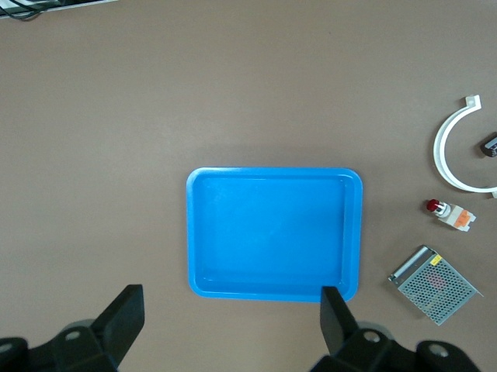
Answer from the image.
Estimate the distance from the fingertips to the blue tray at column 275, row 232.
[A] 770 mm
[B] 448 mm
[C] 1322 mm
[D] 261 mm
B
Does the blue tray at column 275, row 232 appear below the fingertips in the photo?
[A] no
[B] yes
A
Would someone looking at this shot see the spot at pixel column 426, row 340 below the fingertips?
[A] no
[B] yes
B
